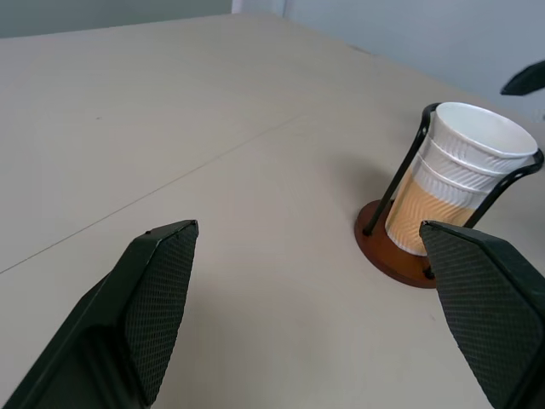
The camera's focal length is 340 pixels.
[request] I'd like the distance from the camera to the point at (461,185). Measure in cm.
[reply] 24.1 centimetres.
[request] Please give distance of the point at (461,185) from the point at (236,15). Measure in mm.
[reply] 853 millimetres.
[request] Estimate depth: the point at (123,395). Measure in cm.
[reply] 6.3 centimetres.
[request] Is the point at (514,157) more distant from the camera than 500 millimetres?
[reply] No.
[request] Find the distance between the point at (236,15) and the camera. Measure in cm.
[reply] 89.4 centimetres.
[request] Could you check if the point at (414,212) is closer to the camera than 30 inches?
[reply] Yes.
